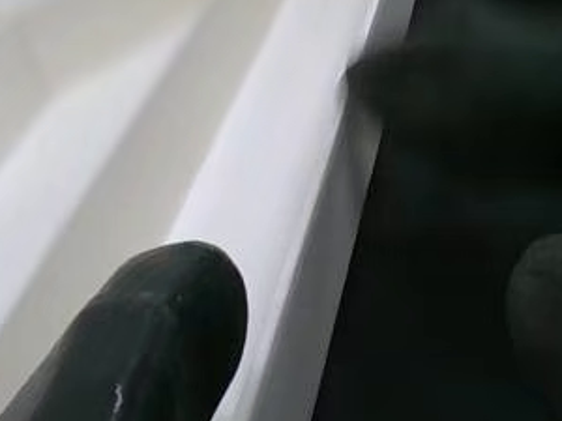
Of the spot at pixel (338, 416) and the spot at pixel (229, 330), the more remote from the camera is the spot at pixel (338, 416).
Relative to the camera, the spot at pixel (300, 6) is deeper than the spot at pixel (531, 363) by 13.9 cm.
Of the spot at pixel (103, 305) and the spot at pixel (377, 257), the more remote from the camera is the spot at pixel (377, 257).
